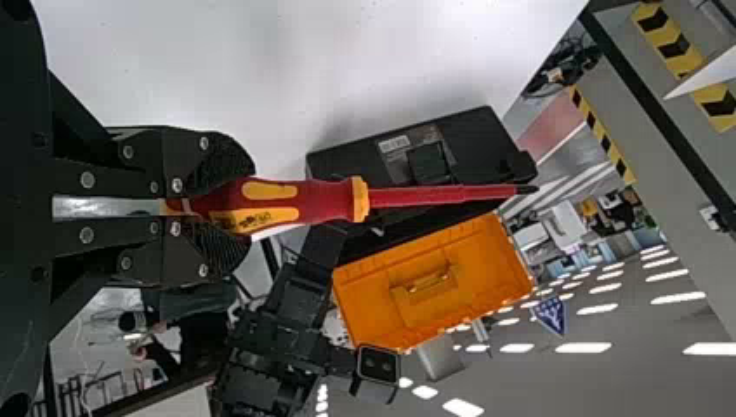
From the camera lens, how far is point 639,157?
2.262m

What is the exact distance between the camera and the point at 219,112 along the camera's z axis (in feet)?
1.344

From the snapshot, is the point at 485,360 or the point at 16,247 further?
the point at 485,360

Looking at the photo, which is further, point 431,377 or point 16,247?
point 431,377

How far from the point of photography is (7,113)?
0.271ft

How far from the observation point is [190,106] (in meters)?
0.383

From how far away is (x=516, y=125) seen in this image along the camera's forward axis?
3294mm

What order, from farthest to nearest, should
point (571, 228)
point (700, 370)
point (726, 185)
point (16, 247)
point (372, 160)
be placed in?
point (571, 228) → point (700, 370) → point (726, 185) → point (372, 160) → point (16, 247)

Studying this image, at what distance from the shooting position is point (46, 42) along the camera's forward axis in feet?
0.889

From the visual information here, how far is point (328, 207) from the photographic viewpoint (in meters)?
0.187

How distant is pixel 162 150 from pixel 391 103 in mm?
423

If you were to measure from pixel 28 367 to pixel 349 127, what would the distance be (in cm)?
48.6

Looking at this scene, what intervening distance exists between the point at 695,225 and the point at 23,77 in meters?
2.772

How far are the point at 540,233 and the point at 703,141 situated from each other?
6802 mm

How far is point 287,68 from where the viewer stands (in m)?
0.388

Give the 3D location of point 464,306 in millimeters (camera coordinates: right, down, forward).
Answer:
(181, 188, 707)

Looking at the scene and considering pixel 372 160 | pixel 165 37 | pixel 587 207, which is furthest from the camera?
pixel 587 207

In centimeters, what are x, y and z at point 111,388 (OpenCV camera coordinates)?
(-432.3, 306.7, 629.2)

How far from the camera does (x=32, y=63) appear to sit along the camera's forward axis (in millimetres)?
87

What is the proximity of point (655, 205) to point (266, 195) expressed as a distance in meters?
2.745

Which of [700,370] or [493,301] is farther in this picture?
[700,370]

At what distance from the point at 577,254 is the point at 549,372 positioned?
450.2 cm

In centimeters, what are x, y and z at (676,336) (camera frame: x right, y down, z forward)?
(440.1, 185.1, 533.0)
